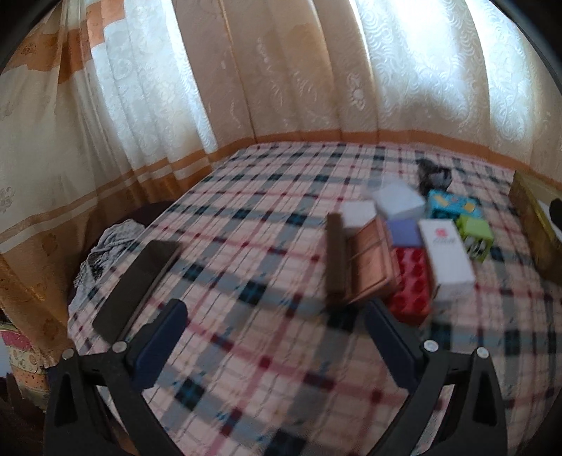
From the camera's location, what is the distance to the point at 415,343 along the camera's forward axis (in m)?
0.062

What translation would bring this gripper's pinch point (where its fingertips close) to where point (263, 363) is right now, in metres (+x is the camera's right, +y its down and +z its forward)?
(-0.008, 0.055, 0.006)

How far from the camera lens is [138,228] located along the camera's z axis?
61.5 cm

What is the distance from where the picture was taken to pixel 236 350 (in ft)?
0.487

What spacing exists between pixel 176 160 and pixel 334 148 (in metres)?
0.481

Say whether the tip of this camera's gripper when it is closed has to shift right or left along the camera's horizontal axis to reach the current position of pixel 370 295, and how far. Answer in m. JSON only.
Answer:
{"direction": "right", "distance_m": 0.067}

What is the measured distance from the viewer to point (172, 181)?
74.6 centimetres

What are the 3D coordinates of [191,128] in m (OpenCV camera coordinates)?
(-0.251, -0.337, 0.549)

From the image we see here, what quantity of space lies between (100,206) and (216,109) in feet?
2.616

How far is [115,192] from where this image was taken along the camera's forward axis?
863mm

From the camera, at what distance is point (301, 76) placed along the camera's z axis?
36.2 cm

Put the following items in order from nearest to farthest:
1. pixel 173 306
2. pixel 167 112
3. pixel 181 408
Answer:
pixel 173 306 → pixel 181 408 → pixel 167 112

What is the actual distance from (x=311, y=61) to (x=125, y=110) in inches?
26.68

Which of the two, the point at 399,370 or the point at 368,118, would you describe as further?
the point at 368,118

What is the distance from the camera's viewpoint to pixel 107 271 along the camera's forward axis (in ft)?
0.881

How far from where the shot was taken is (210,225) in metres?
0.290

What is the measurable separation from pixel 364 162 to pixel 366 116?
0.419 feet

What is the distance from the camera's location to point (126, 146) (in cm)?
67.4

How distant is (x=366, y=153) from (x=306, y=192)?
0.186m

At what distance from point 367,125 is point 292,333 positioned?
43.2 cm

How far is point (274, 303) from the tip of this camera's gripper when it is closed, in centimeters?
4.9

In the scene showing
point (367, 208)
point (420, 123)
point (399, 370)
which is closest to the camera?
point (399, 370)

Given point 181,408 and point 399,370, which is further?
point 181,408

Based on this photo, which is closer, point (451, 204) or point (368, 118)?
point (451, 204)

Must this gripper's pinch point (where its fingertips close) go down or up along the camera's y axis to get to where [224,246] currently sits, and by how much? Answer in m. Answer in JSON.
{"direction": "up", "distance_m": 0.027}

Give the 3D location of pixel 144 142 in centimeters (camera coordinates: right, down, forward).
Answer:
(-47.8, -35.7, 62.4)

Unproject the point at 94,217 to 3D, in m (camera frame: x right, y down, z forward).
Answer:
(-0.854, -0.106, 0.746)
